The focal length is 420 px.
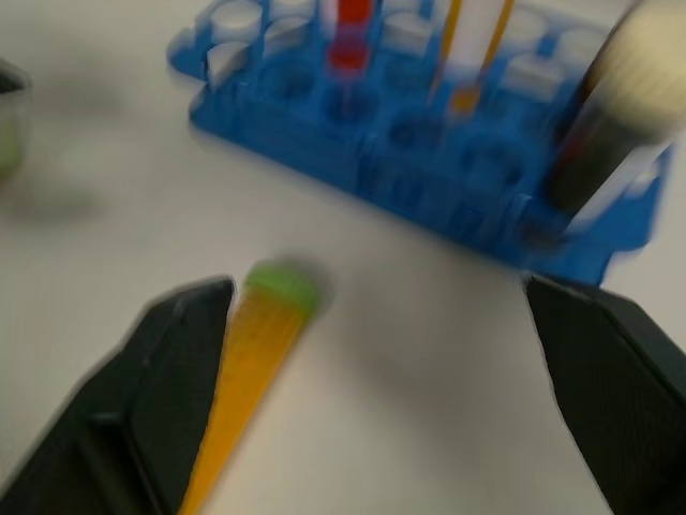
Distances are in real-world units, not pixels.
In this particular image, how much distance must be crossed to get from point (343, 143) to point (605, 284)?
0.480 ft

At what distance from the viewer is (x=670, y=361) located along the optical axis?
6.0cm

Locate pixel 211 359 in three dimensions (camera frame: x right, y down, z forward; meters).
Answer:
(-0.026, 0.021, 0.086)

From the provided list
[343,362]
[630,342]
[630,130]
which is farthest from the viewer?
[343,362]

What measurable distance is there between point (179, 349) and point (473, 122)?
0.186 metres

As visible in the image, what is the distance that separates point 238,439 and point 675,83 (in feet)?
0.623

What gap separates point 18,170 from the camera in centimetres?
24.1

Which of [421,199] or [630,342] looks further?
[421,199]

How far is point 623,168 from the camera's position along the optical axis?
15.4 cm

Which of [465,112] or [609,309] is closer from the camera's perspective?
[609,309]

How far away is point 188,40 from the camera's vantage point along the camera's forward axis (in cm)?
22.8

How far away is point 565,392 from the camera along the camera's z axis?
0.082 metres

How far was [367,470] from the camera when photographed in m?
0.170

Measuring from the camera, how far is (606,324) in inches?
2.73

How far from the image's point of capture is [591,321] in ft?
0.242

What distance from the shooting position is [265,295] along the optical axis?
182mm

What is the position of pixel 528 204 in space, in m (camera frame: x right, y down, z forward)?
(0.085, -0.023, 0.188)

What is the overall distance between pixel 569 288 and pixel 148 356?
7.6cm

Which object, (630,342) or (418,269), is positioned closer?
(630,342)

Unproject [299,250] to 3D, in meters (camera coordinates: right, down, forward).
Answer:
(-0.020, -0.003, 0.220)

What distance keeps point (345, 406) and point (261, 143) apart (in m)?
0.146

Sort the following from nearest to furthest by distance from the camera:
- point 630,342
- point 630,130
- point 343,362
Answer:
point 630,342 → point 630,130 → point 343,362

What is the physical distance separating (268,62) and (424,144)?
0.319 feet
